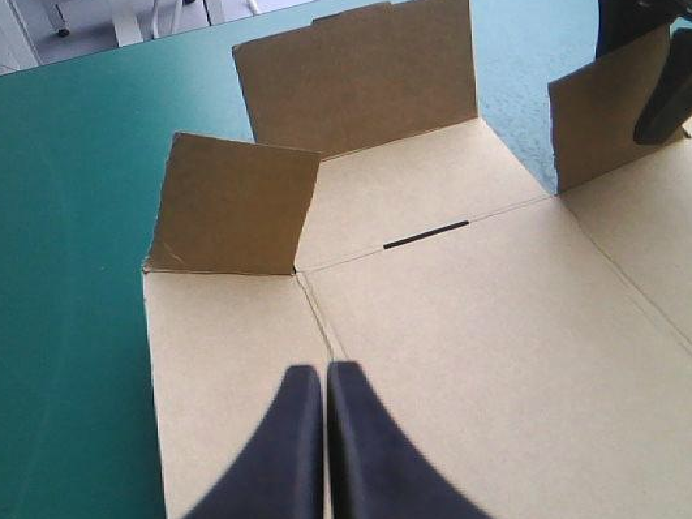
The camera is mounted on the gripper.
What distance is pixel (403, 223) from the camera at, in mm? A rough figure will do. Spell it out.
Answer:
Four hundred twenty-nine millimetres
From this vantage point, how far off is pixel (467, 331), in mm? A rough figure will do. Spell it out.
Answer:
Three hundred sixty-one millimetres
Checking: how far is pixel (1, 455) from my camera right now, in mm? A rough figure will do. Spell it out.
Answer:
Three hundred forty-six millimetres
How far away from the viewer does pixel (167, 313) sit, in mm? A rough figure will do. Spell it out.
Answer:
Three hundred fifty-eight millimetres
What is the depth value of pixel (353, 513), in mm? A rough figure will do. Spell it out.
Answer:
Seventy-three millimetres
What's the distance between pixel (176, 102) and pixel (1, 455), in mm? A rough figure will do. Spell it out.
Answer:
Three hundred fifty-six millimetres
Give the 3D distance separating pixel (353, 513) and pixel (167, 313). Use mm. A rough figure will do. Spell it out.
Answer:
Three hundred two millimetres
